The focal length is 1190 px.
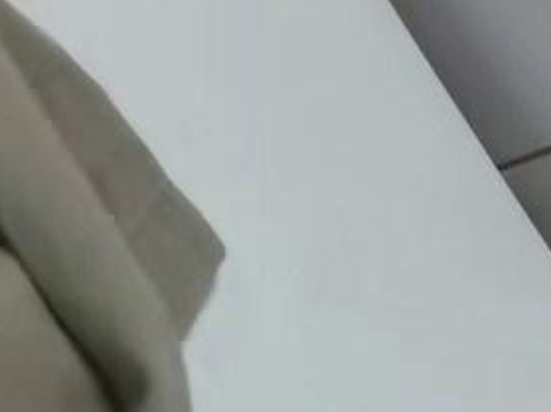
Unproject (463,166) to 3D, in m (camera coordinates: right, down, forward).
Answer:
(0.054, -0.011, 0.354)

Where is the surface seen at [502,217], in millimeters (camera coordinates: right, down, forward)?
(66, 4, 358)

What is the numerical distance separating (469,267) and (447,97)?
0.168ft

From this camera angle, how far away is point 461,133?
1.171 ft

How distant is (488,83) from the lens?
0.37m

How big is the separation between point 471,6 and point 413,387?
0.402 ft

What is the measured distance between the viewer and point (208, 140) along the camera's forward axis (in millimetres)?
301

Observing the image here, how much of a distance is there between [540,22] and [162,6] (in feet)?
0.41

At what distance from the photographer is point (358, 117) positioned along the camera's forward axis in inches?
13.15

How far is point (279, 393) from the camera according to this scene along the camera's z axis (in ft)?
0.96

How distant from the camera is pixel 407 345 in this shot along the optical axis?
323mm

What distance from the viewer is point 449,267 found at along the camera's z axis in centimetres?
34.0

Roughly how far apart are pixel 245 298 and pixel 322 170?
0.152 feet

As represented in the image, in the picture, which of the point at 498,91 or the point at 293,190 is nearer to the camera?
the point at 293,190

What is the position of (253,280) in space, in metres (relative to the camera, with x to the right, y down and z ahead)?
(-0.005, 0.019, 0.298)

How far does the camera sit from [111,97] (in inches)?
11.28

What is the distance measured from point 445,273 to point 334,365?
0.05 meters

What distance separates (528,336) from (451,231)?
0.127 ft

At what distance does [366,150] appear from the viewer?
33.3 centimetres
